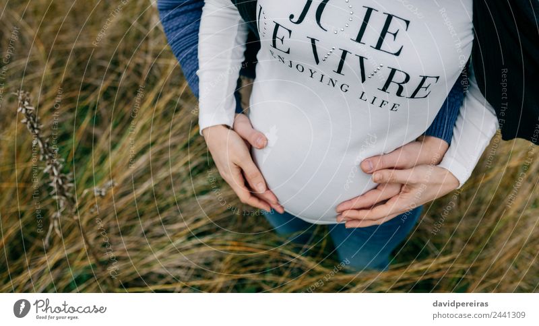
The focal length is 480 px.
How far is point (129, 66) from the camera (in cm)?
141.2
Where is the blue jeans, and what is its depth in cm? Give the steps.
Location: (352, 238)
Endpoints: (275, 229), (400, 241)
Size in the image = sqrt((400 - 275)**2 + (241 - 229)**2) = 126 px
Actual size ~ 26.6 cm
Depth = focal length * actual size / size in the image = 480 * 26.6 / 126 = 101.3 cm
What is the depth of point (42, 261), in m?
1.167
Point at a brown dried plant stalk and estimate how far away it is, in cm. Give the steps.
Location: (56, 176)
Endpoints: (21, 90), (107, 281)
Size in the image = sqrt((107 - 21)**2 + (281 - 90)**2) = 209 px
Actual size ~ 38.1 cm
Depth = focal length * actual size / size in the image = 480 * 38.1 / 209 = 87.5 cm
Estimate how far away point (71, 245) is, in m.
1.188
